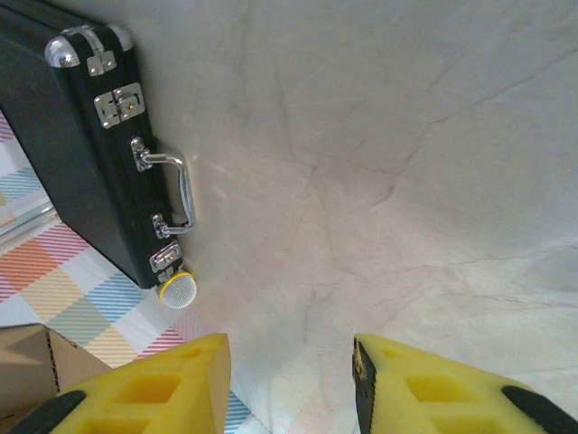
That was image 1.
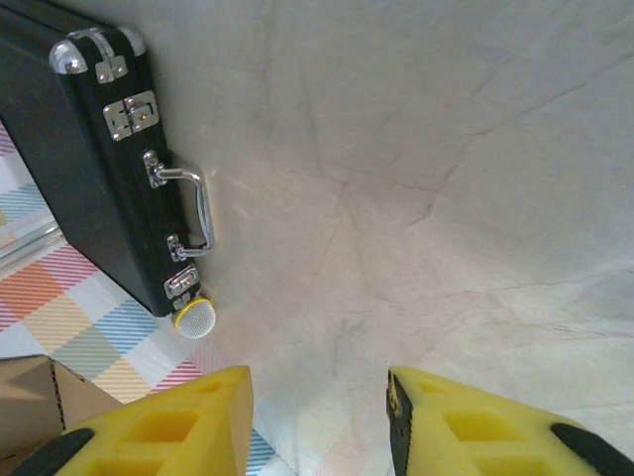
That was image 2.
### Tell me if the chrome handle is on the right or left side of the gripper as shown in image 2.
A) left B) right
A) left

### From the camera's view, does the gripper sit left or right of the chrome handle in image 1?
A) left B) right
B) right

